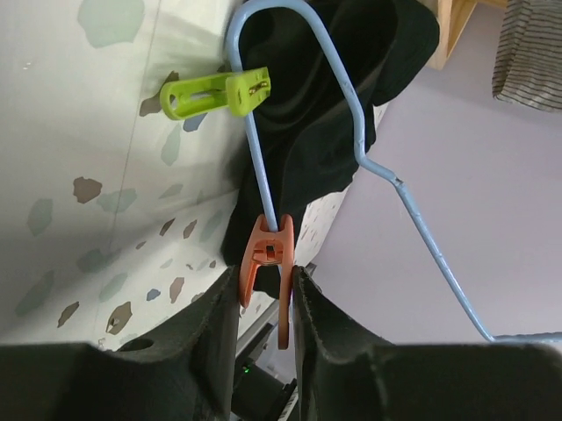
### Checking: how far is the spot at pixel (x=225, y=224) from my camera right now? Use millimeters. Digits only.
212

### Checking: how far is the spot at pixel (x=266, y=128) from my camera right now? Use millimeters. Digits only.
162

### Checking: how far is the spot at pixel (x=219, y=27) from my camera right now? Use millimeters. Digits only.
123

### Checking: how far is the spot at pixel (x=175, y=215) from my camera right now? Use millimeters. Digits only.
157

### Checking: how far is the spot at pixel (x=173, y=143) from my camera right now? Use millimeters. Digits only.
131

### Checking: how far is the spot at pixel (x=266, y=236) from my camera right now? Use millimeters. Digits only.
154

